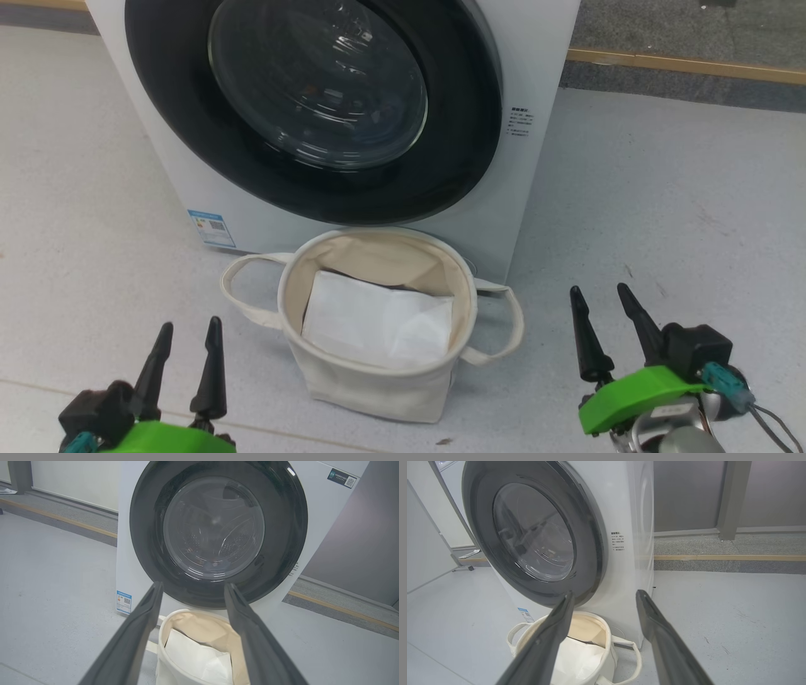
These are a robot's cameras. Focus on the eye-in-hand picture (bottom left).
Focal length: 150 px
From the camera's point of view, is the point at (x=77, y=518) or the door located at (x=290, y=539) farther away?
The point at (x=77, y=518) is more distant.

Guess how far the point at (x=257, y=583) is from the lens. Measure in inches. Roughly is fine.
Estimated at 18 inches.

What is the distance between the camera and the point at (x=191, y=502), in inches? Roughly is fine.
About 18 inches from the camera.

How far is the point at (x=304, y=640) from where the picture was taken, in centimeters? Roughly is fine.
89 centimeters, roughly.

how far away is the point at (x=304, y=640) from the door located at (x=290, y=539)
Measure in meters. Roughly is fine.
They're about 0.81 meters apart.

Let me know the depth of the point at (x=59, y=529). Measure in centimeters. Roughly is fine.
About 132 centimeters.

